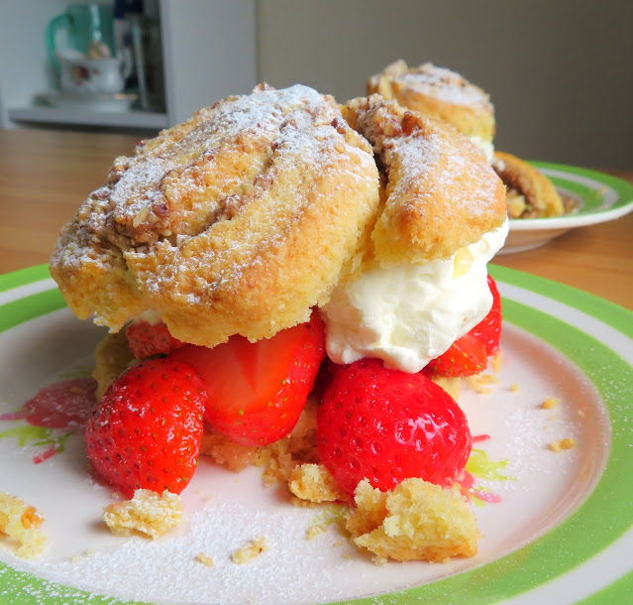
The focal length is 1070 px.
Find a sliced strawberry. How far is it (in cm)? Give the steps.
Location: (259, 381)
Edges: (205, 411), (324, 345)
Span in pixels = sqrt((324 - 205)**2 + (411 - 345)**2) = 136 px
True span ~ 2.9 cm
Depth = focal length * true span / span in pixels = 1070 * 2.9 / 136 = 22.8 cm
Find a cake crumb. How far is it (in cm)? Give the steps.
Location: (413, 522)
Edges: (349, 515), (477, 530)
Span in pixels = sqrt((477 - 349)**2 + (530 - 515)**2) = 129 px
True span ~ 2.5 cm
Depth = focal length * true span / span in pixels = 1070 * 2.5 / 129 = 20.7 cm
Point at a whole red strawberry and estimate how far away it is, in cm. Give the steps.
Location: (388, 428)
Edges: (319, 411), (470, 446)
Span in pixels = sqrt((470 - 319)**2 + (446 - 411)**2) = 155 px
True span ~ 3.2 cm
Depth = focal length * true span / span in pixels = 1070 * 3.2 / 155 = 22.1 cm
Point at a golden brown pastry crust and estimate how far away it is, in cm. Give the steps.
Location: (226, 219)
Edges: (65, 294), (371, 154)
Span in pixels = sqrt((371 - 65)**2 + (294 - 154)**2) = 337 px
True span ~ 6.9 cm
Depth = focal length * true span / span in pixels = 1070 * 6.9 / 337 = 21.9 cm
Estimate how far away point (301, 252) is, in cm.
20.9
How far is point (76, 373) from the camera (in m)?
0.272
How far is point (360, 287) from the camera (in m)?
0.229
